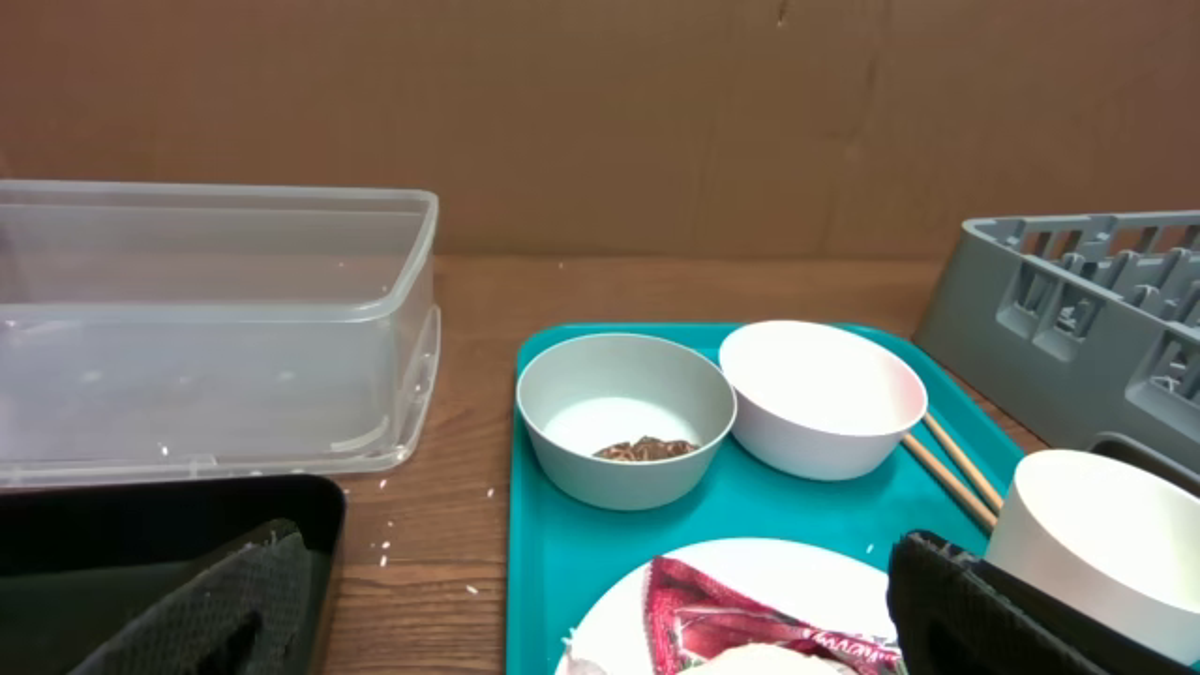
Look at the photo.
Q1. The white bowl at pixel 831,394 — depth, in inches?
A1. 15.8 inches

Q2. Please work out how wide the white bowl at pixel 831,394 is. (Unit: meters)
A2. 0.109 meters

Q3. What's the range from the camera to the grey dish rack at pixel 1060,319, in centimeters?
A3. 39.5 centimeters

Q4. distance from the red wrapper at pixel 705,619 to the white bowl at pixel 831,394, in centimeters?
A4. 20.6 centimeters

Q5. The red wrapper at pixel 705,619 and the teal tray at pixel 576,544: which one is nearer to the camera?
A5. the red wrapper

